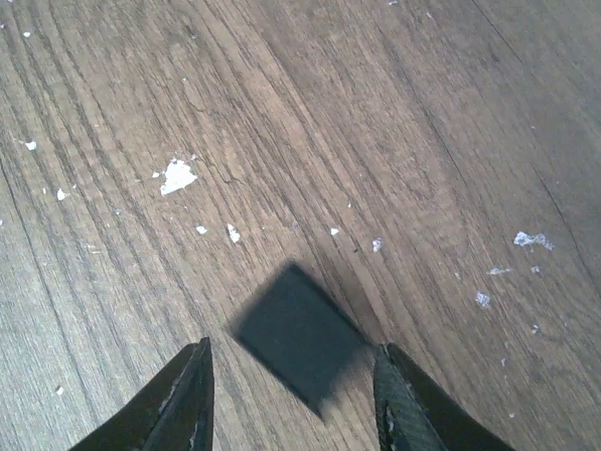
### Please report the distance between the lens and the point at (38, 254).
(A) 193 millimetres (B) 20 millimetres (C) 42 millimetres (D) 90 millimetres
(A)

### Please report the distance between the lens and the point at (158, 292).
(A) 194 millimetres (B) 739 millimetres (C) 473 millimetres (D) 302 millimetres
(A)

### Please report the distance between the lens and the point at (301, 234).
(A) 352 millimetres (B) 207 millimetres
(B)

